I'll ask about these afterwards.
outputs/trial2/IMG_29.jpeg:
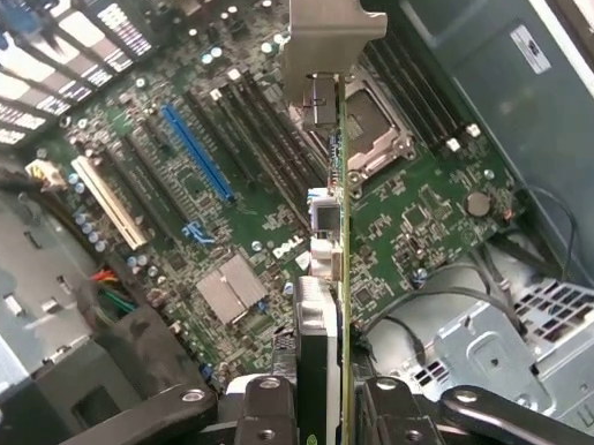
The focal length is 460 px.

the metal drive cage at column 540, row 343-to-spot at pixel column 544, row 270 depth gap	7.1 cm
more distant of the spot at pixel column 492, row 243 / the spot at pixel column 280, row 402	the spot at pixel column 492, row 243
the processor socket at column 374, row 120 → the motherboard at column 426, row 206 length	8.5 cm
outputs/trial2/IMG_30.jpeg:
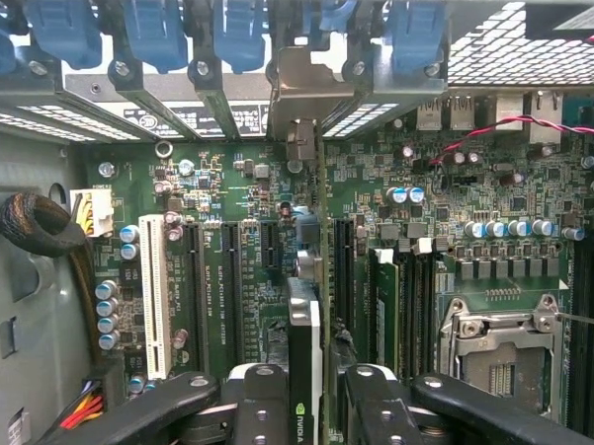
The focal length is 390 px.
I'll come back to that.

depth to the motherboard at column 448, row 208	22.1 cm
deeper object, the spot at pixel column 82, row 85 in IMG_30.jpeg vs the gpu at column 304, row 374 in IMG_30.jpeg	the gpu at column 304, row 374 in IMG_30.jpeg
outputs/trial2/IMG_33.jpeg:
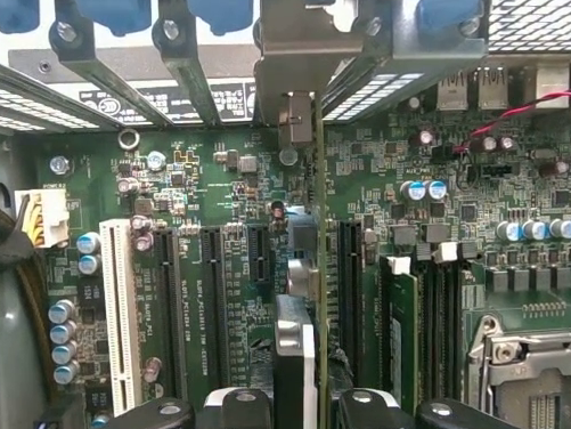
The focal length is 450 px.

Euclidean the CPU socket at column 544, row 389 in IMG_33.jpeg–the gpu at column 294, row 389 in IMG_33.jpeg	16.3 cm
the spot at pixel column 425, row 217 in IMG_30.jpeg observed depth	22.1 cm
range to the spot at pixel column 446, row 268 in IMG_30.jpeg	22.5 cm
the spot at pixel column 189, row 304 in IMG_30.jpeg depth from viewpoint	21.0 cm
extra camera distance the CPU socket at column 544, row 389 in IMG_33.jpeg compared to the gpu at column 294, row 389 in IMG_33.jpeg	10.1 cm
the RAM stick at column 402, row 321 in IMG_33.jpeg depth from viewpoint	19.0 cm
